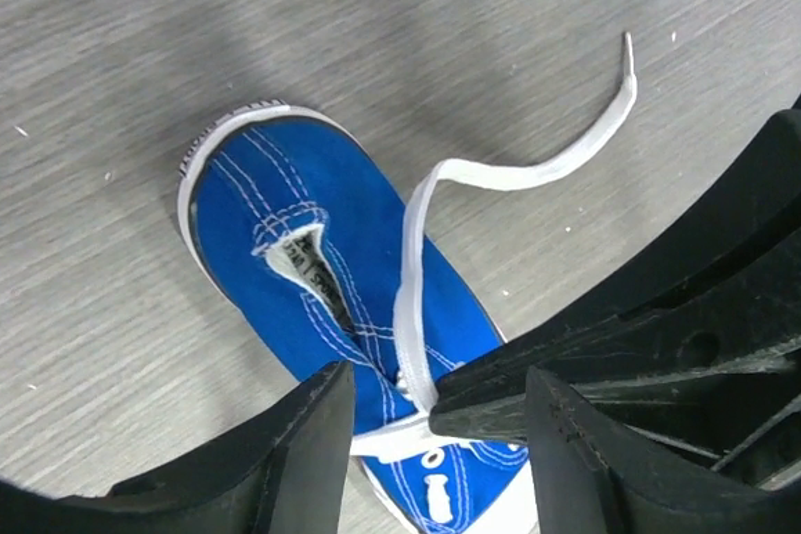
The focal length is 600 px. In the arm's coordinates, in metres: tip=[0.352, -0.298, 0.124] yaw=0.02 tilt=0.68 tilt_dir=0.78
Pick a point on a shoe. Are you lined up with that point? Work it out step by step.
Shoe: at (310, 248)
Spot straight below the gripper: (346, 288)
Error right in the picture ≈ -0.018 m
Error up in the picture ≈ 0.023 m
Picture right, in the arm's axes = (cos(yaw), sin(yaw)) = (cos(0.02), sin(0.02)) = (1.000, 0.020)
Picture up, in the arm's axes = (-sin(yaw), cos(yaw)) = (-0.020, 1.000)
Move = error right × picture right + error up × picture up = -0.018 × (1.000, 0.020) + 0.023 × (-0.020, 1.000) = (-0.018, 0.023) m
Goal = tip + move = (0.352, -0.298) + (-0.018, 0.023) = (0.334, -0.275) m
Distance to move = √((-0.018)² + 0.023²) = 0.029 m
Lined up (within 0.02 m)? 0.029 ≥ 0.02, so no
